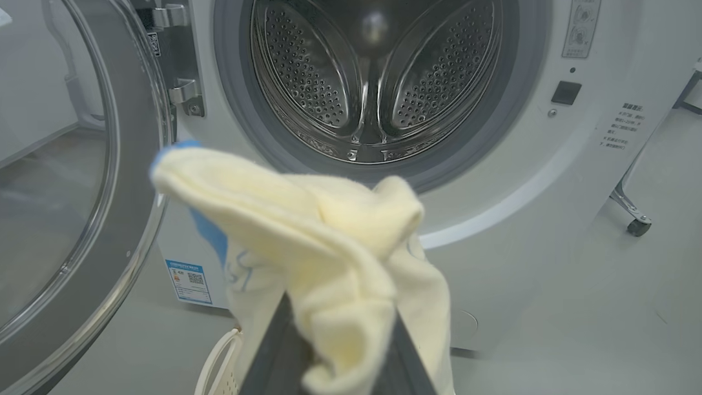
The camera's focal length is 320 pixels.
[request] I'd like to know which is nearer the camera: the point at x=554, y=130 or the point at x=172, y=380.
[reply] The point at x=554, y=130
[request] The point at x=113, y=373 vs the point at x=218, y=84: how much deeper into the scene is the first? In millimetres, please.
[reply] 125 mm
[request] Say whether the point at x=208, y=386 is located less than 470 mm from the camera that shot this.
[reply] Yes
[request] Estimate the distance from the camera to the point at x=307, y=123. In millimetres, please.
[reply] 408 mm
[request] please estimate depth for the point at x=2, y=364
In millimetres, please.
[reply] 162 mm
